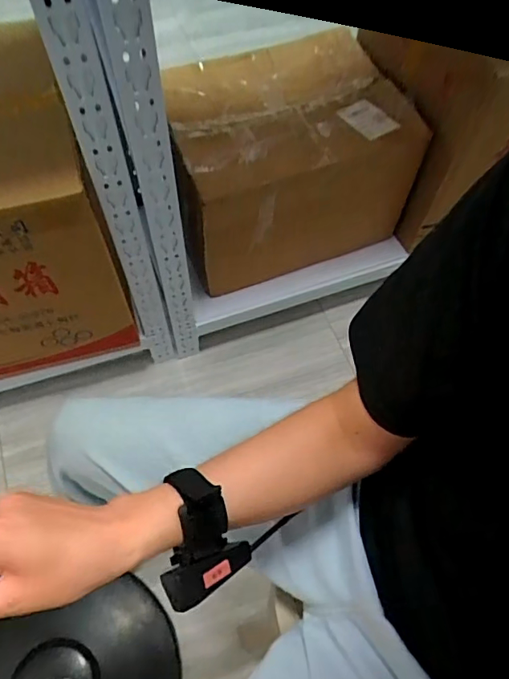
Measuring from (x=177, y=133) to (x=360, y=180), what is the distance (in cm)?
36.5

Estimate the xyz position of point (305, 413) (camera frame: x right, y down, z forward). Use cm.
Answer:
(4.4, 6.4, 43.4)

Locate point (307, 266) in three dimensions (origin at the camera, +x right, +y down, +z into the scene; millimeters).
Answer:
(125, -170, 1180)

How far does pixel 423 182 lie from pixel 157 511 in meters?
0.885

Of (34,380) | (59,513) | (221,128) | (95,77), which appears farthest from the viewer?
(34,380)

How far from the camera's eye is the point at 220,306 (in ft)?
3.644

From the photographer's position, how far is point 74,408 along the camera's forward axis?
59.4 cm

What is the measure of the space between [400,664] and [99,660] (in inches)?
27.91

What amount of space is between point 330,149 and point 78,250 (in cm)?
48.2

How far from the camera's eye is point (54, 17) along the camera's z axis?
49.2 cm

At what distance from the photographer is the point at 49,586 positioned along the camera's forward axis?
12.87 inches

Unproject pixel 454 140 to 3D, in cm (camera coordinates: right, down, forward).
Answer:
(34.9, -34.9, 88.5)

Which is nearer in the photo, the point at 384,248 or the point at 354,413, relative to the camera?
the point at 354,413

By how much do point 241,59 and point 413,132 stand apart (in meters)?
0.355

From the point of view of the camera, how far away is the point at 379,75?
3.391ft

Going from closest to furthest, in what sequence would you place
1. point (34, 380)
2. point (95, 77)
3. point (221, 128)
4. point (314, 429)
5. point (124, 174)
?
point (314, 429) < point (95, 77) < point (124, 174) < point (221, 128) < point (34, 380)

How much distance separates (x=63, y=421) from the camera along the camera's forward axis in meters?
0.584

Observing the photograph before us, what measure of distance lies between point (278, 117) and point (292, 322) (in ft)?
1.631

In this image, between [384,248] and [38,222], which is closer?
[38,222]

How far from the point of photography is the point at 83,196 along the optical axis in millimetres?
666

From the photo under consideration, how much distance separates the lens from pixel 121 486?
584 mm

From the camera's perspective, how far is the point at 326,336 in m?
1.258

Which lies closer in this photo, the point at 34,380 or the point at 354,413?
the point at 354,413
